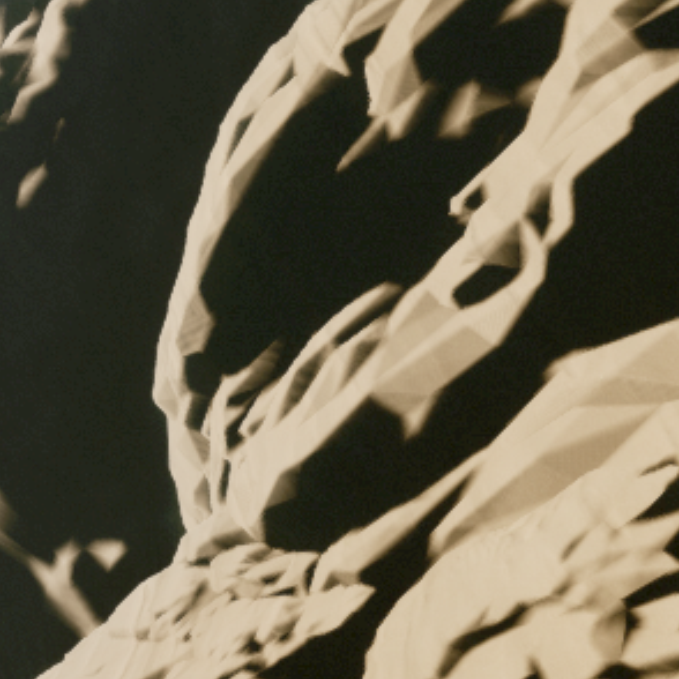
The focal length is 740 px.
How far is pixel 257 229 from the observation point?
1665cm

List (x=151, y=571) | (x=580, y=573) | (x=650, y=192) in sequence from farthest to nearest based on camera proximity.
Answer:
(x=151, y=571) > (x=650, y=192) > (x=580, y=573)

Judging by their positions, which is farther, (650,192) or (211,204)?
(211,204)

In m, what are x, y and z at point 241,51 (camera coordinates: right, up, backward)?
(-4.56, 12.90, -32.66)

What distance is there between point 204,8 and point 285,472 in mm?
24795

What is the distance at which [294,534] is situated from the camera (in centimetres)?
1576

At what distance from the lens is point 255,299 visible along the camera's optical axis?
667 inches

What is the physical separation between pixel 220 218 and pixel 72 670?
1097cm

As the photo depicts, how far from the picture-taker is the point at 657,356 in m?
12.2

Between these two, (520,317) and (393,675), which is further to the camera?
(520,317)

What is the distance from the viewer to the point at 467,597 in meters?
11.5

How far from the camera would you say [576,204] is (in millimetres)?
12725

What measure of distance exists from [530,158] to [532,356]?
11.5 ft

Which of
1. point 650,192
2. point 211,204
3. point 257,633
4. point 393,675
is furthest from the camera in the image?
point 211,204

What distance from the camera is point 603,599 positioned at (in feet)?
33.4

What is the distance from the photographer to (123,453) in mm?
31659

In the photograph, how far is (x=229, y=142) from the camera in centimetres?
1772

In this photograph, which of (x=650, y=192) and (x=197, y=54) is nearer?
(x=650, y=192)

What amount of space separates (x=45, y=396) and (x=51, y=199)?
349 inches

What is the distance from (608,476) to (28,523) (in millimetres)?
24434

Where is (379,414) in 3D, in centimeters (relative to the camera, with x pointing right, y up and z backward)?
(66, -142, -1449)

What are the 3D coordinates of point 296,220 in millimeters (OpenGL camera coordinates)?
(-1050, 2662, -16454)

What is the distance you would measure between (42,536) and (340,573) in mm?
18736
